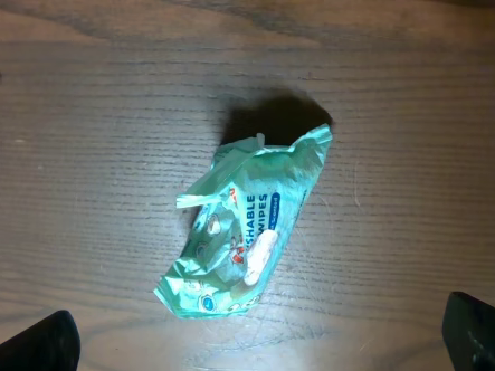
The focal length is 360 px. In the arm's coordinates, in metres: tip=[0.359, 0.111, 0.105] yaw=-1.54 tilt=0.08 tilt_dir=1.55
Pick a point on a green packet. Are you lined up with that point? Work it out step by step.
Green packet: pixel (250, 191)
Where the gripper would land: (262, 213)
Offset right in the picture ≈ -0.006 m
Offset up in the picture ≈ 0.010 m
Picture right, in the arm's axes = (cos(yaw), sin(yaw)) = (cos(-1.54), sin(-1.54)) = (0.031, -1.000)
Picture up, in the arm's axes = (-sin(yaw), cos(yaw)) = (1.000, 0.031)
Move = offset right × picture right + offset up × picture up = -0.006 × (0.031, -1.000) + 0.010 × (1.000, 0.031) = (0.010, 0.006) m
Target = tip + move = (0.359, 0.111) + (0.010, 0.006) = (0.369, 0.117) m
Length of the move = √(0.010² + 0.006²) = 0.012 m
Lined up (within 0.02 m)? 0.012 < 0.02, so yes
